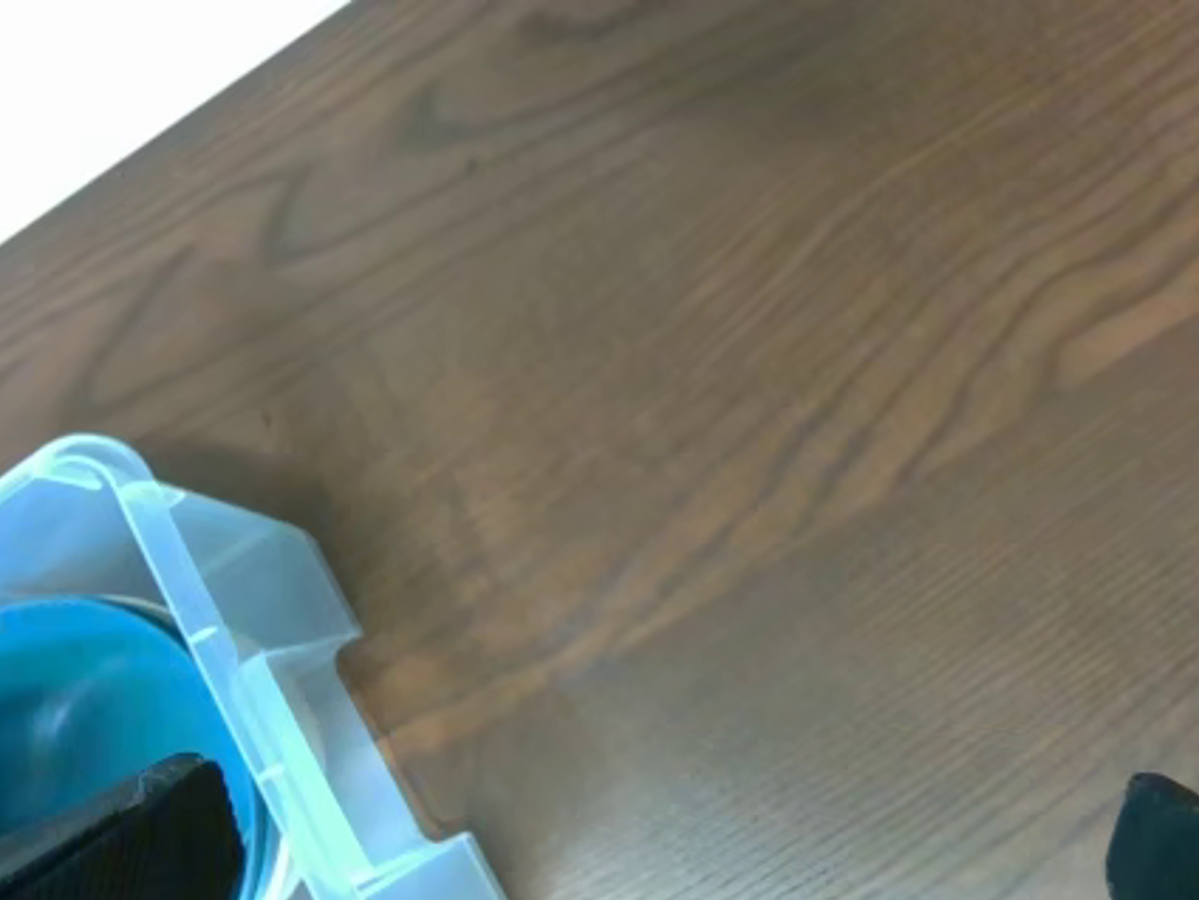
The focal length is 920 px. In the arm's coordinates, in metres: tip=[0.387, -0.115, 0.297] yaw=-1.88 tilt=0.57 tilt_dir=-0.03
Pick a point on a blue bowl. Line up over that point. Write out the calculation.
Blue bowl: pixel (60, 694)
Spot straight below the gripper: (787, 671)
Gap right in the picture ≈ -0.300 m
Gap up in the picture ≈ -0.011 m
Picture right, in the arm's axes = (cos(yaw), sin(yaw)) = (cos(-1.88), sin(-1.88)) = (-0.304, -0.953)
Picture up, in the arm's axes = (-sin(yaw), cos(yaw)) = (0.953, -0.304)
Move = gap right × picture right + gap up × picture up = -0.300 × (-0.304, -0.953) + (-0.011) × (0.953, -0.304) = (0.081, 0.289) m
Target = tip + move = (0.387, -0.115) + (0.081, 0.289) = (0.468, 0.174) m
Distance to move = √(0.081² + 0.289²) = 0.300 m
Lined up before moving (within 0.02 m)? 0.300 ≥ 0.02, so no
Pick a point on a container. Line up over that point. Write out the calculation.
Container: pixel (80, 527)
Spot straight below the gripper: (787, 671)
Gap right in the picture ≈ -0.251 m
Gap up in the picture ≈ 0.054 m
Picture right, in the arm's axes = (cos(yaw), sin(yaw)) = (cos(-1.88), sin(-1.88)) = (-0.304, -0.953)
Picture up, in the arm's axes = (-sin(yaw), cos(yaw)) = (0.953, -0.304)
Move = gap right × picture right + gap up × picture up = -0.251 × (-0.304, -0.953) + 0.054 × (0.953, -0.304) = (0.128, 0.223) m
Target = tip + move = (0.387, -0.115) + (0.128, 0.223) = (0.515, 0.108) m
Distance to move = √(0.128² + 0.223²) = 0.257 m
Lined up before moving (within 0.02 m)? 0.257 ≥ 0.02, so no
